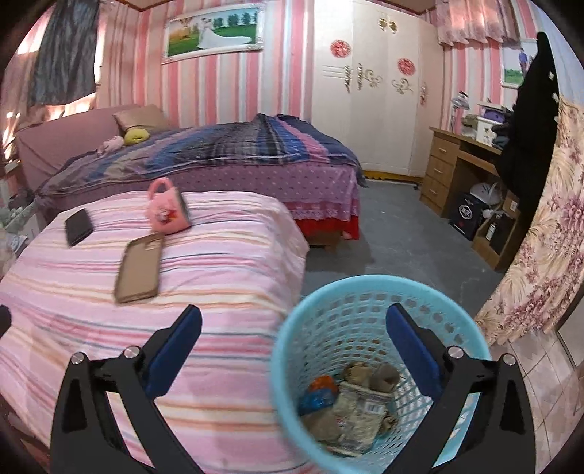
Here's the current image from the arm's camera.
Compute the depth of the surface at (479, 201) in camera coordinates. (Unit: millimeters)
1276 millimeters
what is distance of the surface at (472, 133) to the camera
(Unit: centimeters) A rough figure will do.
139 centimeters
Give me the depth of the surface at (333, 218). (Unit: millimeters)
1023 millimeters
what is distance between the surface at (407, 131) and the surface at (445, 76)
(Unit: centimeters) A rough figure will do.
102 centimeters
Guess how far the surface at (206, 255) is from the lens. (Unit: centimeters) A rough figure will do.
31 centimeters
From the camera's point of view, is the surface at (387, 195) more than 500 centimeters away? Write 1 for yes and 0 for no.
0
